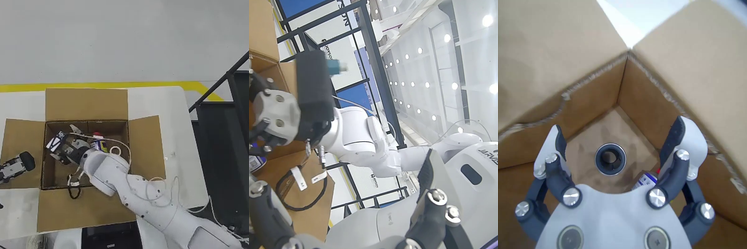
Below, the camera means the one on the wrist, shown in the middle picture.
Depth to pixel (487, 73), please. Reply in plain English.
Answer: Along the camera's viewing axis, pixel (487, 73) is 4.88 m out.
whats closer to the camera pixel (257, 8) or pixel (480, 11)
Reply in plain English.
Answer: Measured from the camera, the closer of pixel (257, 8) and pixel (480, 11) is pixel (257, 8).
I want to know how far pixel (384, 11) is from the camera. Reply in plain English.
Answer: From the look of it, pixel (384, 11) is 6.04 m from the camera.
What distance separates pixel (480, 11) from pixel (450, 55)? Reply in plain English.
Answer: Pixel (480, 11) and pixel (450, 55) sit about 1.28 m from each other.
